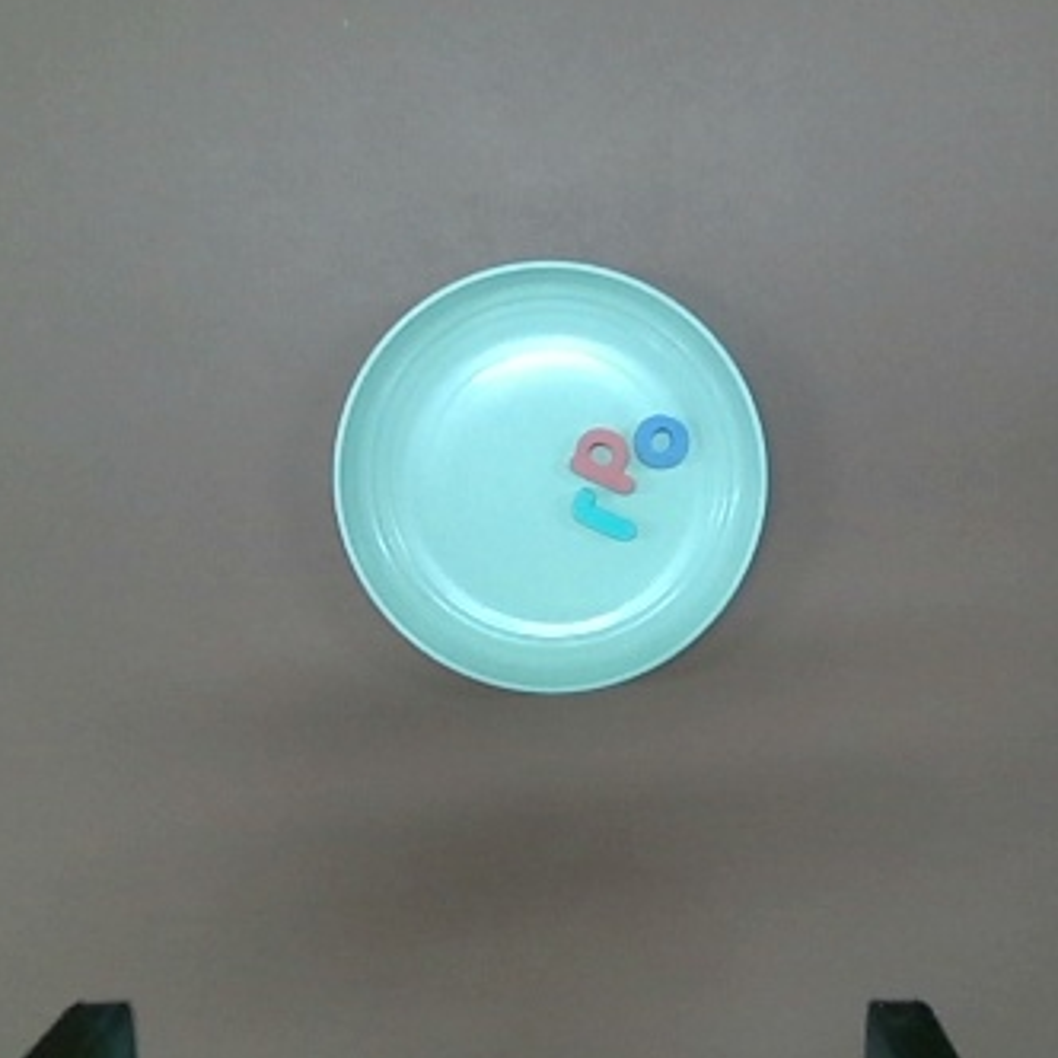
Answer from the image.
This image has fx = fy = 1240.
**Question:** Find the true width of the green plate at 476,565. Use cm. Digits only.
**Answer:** 19.9

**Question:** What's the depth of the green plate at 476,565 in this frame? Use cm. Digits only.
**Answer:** 58.8

